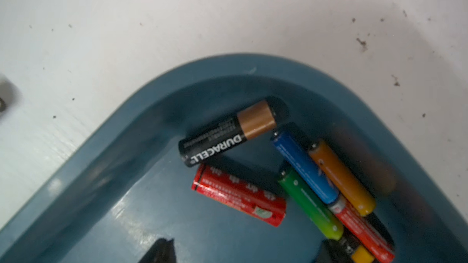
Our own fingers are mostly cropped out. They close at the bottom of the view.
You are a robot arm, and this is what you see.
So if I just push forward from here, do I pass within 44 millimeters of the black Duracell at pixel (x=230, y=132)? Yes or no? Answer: yes
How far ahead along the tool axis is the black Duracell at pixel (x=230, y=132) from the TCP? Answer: 1.8 inches
